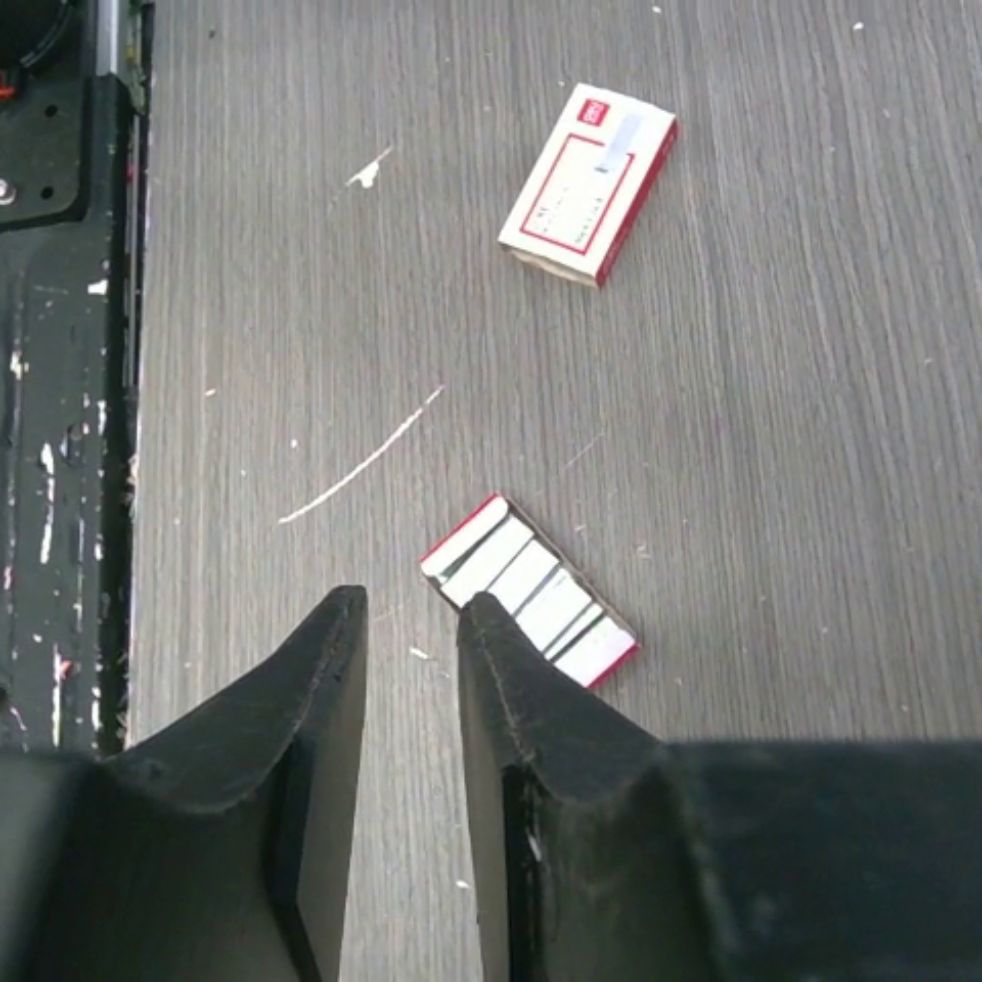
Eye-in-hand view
How much length does the white-and-red box near (606, 148) have?
Answer: 7.0cm
